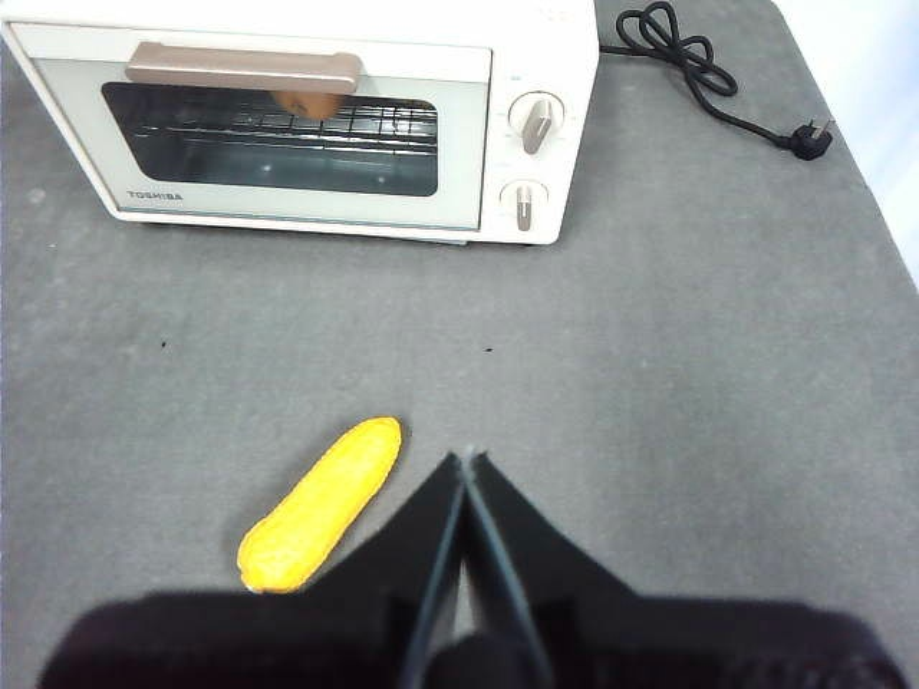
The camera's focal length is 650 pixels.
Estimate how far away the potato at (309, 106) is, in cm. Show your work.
Real span ~ 3.7 cm
Opposite edges: (282, 106), (338, 106)
Span in the image = 338 - 282 = 56 px
Distance = focal length * real span / span in the image = 650 * 3.7 / 56 = 42.9 cm
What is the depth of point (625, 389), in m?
0.495
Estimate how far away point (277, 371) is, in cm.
48.6
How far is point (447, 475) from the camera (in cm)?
11.6
